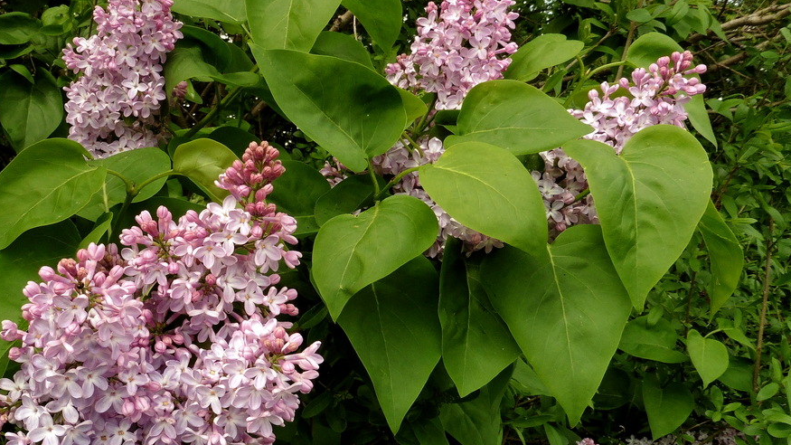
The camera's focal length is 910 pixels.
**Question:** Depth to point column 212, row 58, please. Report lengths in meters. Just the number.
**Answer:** 0.578

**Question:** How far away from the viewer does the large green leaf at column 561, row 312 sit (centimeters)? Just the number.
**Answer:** 45.0

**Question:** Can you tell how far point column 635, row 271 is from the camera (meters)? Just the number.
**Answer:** 0.433

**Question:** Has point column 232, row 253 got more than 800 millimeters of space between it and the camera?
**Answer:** No

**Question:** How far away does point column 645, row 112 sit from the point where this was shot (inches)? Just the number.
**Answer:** 19.6

